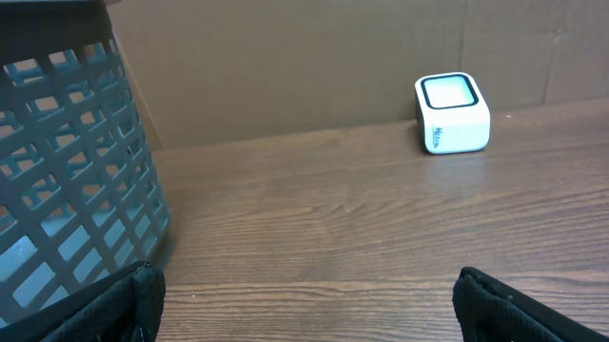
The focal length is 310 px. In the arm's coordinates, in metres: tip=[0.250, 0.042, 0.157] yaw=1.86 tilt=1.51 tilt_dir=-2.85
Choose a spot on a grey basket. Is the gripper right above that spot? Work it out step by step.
Grey basket: at (86, 215)
Spot straight below the gripper: below the picture
Offset right in the picture ~ -0.174 m
Offset up in the picture ~ 0.120 m
Picture right, in the arm's axes = (cos(yaw), sin(yaw)) = (cos(1.86), sin(1.86)) = (-0.285, 0.958)
Picture up, in the arm's axes = (-sin(yaw), cos(yaw)) = (-0.958, -0.285)
Move = offset right * picture right + offset up * picture up = -0.174 * (-0.285, 0.958) + 0.120 * (-0.958, -0.285) = (-0.065, -0.201) m
Goal = tip + move = (0.250, 0.042) + (-0.065, -0.201) = (0.185, -0.159) m
Distance to move = sqrt((-0.065)**2 + (-0.201)**2) = 0.211 m
Lined up (within 0.02 m)? 0.211 >= 0.02, so no
